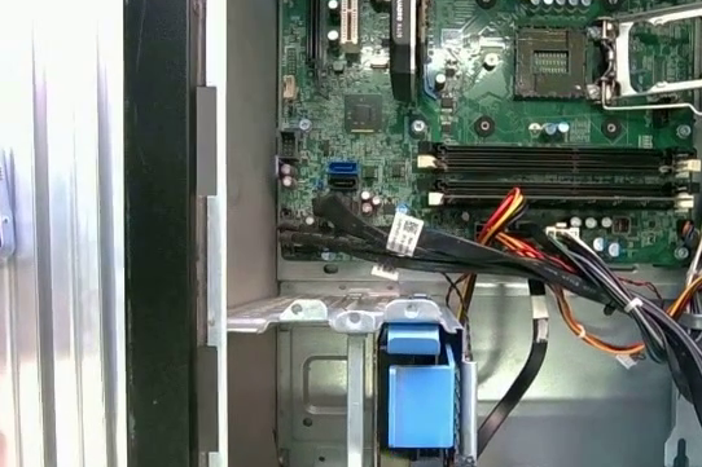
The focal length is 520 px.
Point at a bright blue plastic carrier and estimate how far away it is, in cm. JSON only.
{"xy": [421, 396], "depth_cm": 16.3}
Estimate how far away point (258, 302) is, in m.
0.250
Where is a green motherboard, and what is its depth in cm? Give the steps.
Position in the image: (518, 74)
Edges: (280, 102), (686, 112)
Size in pixels = √((686 - 280)² + (112 - 102)²) = 406 px
Actual size ≈ 23.8 cm
Distance = focal length · actual size / size in pixels = 520 · 23.8 / 406 = 30.5 cm
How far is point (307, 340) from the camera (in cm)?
31.6
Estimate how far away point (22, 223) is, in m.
0.314
